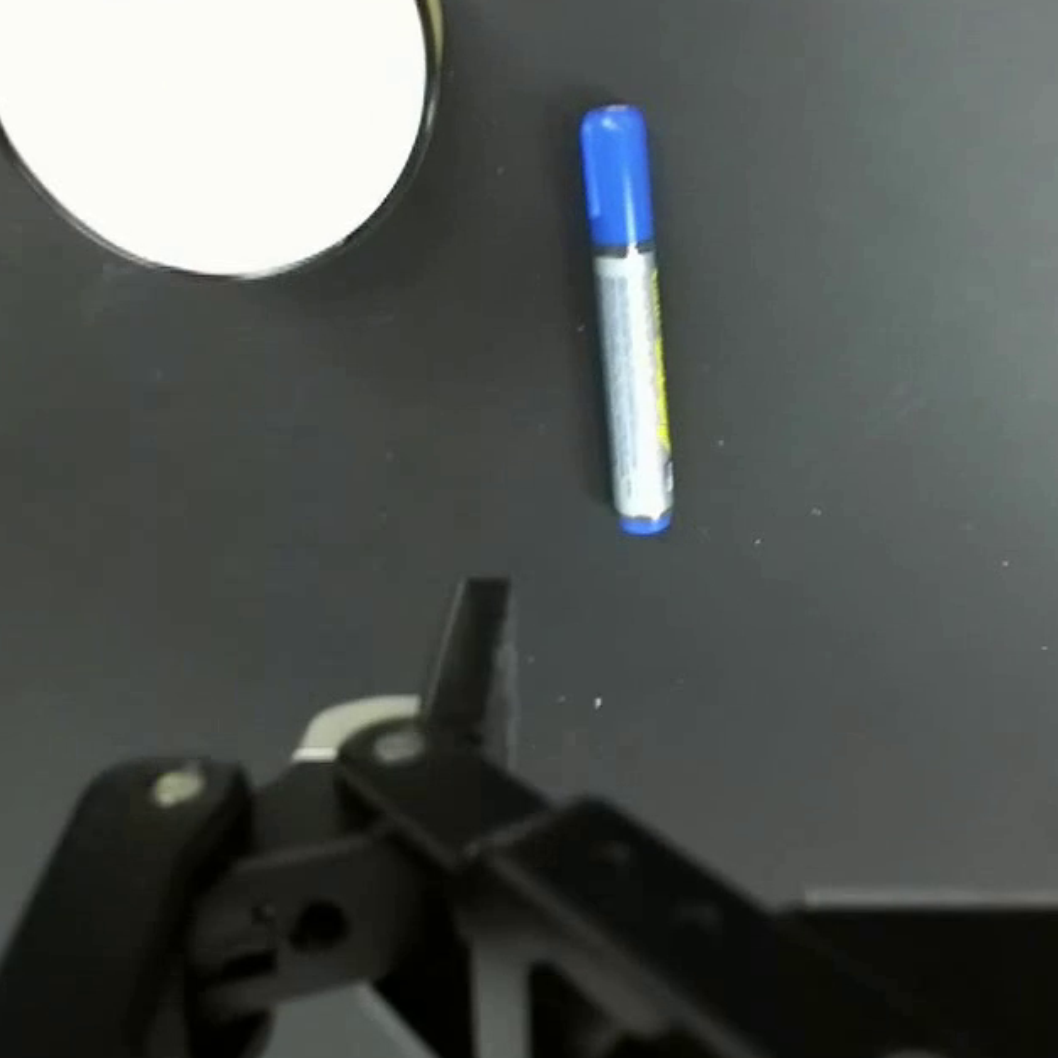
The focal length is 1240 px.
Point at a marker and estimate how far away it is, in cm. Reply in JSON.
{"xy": [611, 132], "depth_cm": 32.9}
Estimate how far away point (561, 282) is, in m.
0.367
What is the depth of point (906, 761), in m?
0.449
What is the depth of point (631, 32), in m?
0.337
